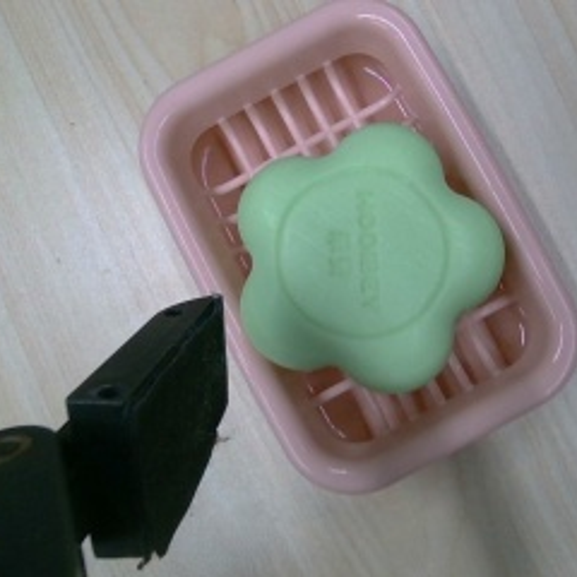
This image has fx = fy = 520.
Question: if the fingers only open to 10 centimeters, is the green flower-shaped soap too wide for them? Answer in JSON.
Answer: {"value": false}

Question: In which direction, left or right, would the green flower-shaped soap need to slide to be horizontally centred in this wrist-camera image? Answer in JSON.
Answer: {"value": "left"}

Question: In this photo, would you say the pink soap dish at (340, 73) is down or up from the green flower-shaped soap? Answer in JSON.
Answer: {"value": "up"}

